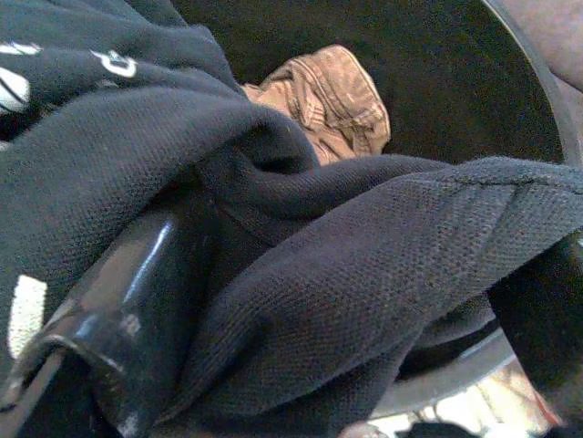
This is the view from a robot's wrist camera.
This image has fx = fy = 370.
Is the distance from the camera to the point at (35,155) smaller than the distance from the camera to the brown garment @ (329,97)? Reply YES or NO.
YES
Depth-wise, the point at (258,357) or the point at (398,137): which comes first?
The point at (258,357), it seems.
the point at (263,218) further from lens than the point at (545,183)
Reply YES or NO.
YES
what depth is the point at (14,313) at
6.4 cm or so.
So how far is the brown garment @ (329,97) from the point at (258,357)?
Roughly 24.5 cm.
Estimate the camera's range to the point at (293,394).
It's about 6.1 cm away.
